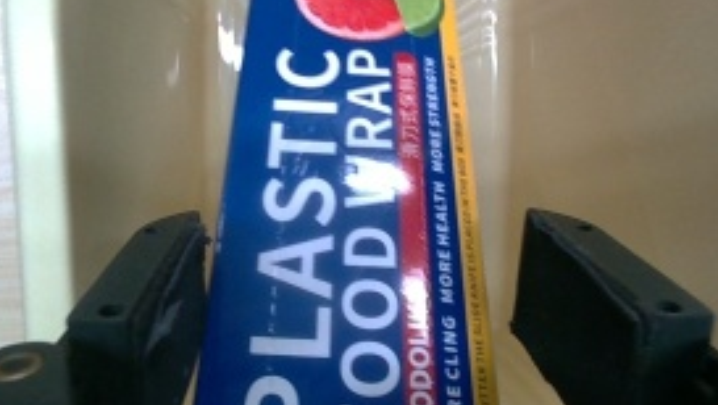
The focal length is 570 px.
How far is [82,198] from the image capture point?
0.118 meters

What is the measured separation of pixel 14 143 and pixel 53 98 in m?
0.012

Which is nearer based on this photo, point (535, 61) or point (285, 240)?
point (285, 240)

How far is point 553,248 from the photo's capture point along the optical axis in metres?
0.094

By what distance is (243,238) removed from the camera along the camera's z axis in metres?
0.101

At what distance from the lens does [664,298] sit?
7.7 cm

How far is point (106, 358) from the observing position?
67mm

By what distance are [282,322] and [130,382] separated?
0.095 ft

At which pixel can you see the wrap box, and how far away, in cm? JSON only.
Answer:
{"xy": [348, 230], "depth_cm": 10.4}

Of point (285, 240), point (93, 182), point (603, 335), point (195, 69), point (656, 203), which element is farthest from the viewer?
point (195, 69)

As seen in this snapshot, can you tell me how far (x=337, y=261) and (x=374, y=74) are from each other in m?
0.053

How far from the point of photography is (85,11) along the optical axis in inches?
4.53

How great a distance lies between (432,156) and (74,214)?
0.075 meters

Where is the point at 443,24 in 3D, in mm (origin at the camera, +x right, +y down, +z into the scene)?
(21, -45, 149)

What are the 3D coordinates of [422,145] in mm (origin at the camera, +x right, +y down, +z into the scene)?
(13, -12, 121)

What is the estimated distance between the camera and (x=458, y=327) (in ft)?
0.309

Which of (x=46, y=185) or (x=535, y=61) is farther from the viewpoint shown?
(x=535, y=61)

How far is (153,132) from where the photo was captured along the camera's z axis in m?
0.169
